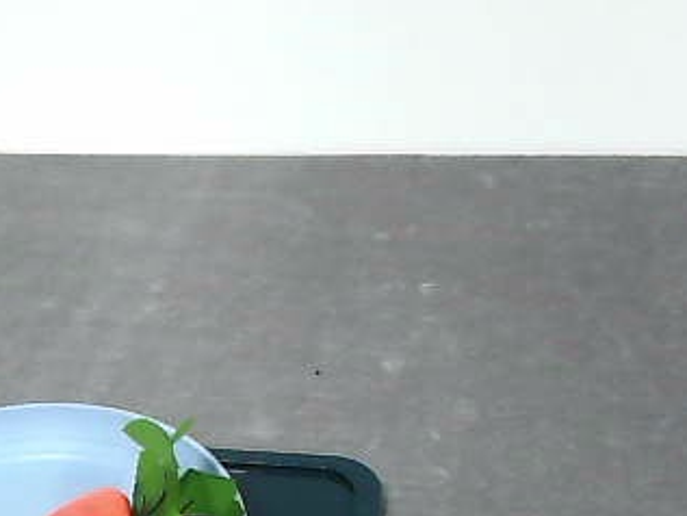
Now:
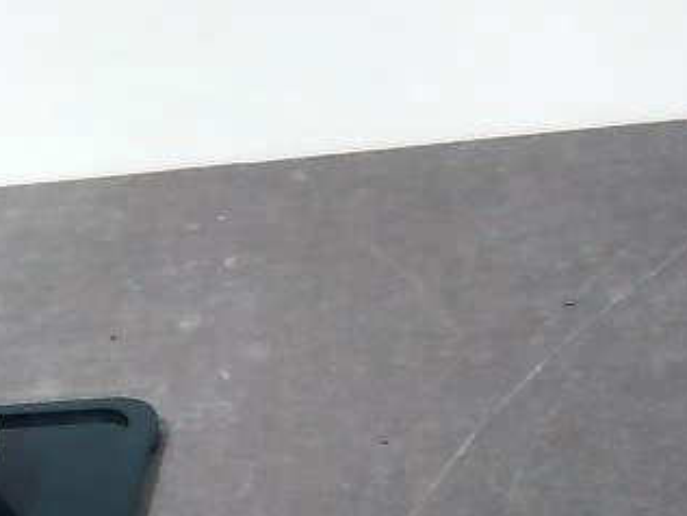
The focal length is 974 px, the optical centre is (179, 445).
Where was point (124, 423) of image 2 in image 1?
[349, 489]
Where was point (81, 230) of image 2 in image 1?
[268, 226]
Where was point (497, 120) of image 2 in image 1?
out of view
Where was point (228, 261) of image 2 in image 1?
[424, 287]
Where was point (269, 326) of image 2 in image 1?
[474, 379]
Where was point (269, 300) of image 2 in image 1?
[471, 345]
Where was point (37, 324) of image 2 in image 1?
[241, 344]
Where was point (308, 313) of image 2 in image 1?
[513, 368]
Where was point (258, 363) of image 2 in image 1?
[468, 425]
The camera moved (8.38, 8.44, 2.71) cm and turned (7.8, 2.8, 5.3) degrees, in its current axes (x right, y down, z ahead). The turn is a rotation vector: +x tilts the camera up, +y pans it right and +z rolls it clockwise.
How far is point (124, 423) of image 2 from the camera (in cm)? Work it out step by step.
Same point in image 1: (349, 489)
Lens distortion: small
Without the rotation = (349, 489) rotated by (-7.8, -2.8, -5.3) degrees = (312, 609)
Parallax in x = 312 - 124 = 188 px
Pixels from centre = 312 - 179 = 133 px
Depth = (focal length * move right - pixels from centre * move ahead) / parallax = (974 * 8.38 - 133 * 2.71) / 188 = (8162.12 - 360.43) / 188 = 7801.69 / 188 = 41.5 cm
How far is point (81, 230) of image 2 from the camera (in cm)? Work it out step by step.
Same point in image 1: (268, 226)
Lens distortion: small
Without the rotation = (268, 226) rotated by (-7.8, -2.8, -5.3) degrees = (205, 357)
Parallax in y = 357 - 230 = 127 px
Pixels from centre = 357 - 445 = -88 px
Depth = (focal length * move down - pixels from centre * move ahead) / parallax = (974 * 8.44 - (-88) * 2.71) / 127 = (8220.56 - (-238.48)) / 127 = 8459.04 / 127 = 66.6 cm
